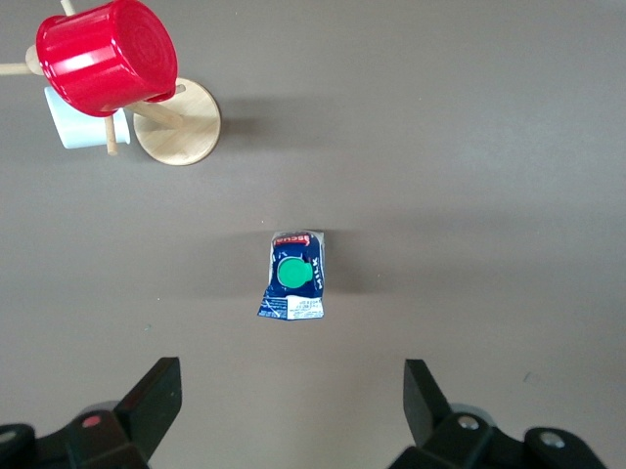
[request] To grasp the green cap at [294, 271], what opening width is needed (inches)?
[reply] Roughly 1.4 inches.
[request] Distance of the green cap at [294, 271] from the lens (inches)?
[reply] Approximately 15.5 inches.
